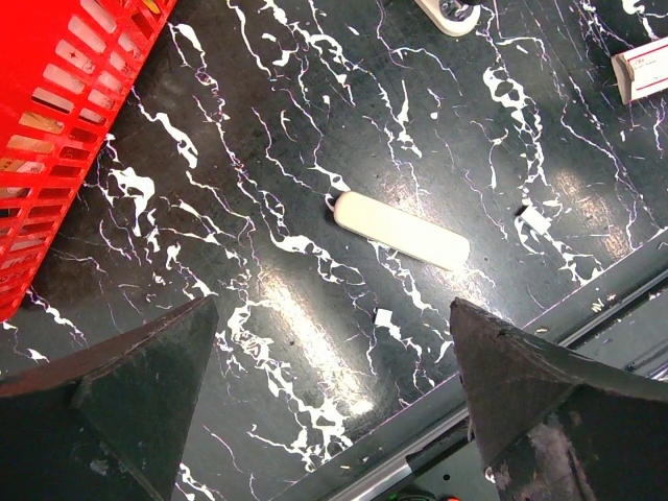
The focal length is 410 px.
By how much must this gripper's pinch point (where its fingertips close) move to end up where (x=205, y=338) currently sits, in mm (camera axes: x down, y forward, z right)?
(10, -10, -43)

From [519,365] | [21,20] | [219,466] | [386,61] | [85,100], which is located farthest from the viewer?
[219,466]

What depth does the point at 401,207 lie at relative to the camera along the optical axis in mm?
344

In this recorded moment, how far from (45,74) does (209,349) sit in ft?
0.634

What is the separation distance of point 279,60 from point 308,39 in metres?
0.029

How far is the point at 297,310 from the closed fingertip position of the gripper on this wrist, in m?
0.204

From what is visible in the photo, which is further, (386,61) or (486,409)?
(386,61)

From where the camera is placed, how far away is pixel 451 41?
33.4 cm

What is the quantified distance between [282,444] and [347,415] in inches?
2.47

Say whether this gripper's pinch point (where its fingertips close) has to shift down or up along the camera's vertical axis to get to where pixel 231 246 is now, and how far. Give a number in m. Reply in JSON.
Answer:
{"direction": "up", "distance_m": 0.026}

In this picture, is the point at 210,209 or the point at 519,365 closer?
the point at 519,365

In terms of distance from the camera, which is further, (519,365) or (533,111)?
(533,111)

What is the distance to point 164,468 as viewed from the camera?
0.107 metres

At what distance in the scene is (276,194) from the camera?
340 mm

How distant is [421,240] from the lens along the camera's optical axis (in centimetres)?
29.5

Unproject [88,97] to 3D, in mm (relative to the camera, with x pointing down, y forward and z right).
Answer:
(-106, 273, -168)

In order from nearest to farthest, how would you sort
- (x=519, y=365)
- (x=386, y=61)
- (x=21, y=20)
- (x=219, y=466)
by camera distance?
(x=519, y=365)
(x=21, y=20)
(x=386, y=61)
(x=219, y=466)

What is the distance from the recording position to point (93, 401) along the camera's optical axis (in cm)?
7.5

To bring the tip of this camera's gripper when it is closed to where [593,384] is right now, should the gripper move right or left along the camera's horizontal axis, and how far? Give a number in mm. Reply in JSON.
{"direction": "right", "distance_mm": 48}

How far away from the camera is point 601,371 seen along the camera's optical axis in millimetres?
82

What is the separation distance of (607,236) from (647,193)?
0.050m

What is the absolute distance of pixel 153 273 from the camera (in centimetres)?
34.3

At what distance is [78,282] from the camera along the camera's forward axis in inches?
13.46

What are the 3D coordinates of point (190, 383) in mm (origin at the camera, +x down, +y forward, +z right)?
(40, 125, -45)

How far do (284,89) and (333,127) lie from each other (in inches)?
2.01

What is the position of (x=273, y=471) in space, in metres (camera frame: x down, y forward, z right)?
(0.194, 0.361, -0.055)
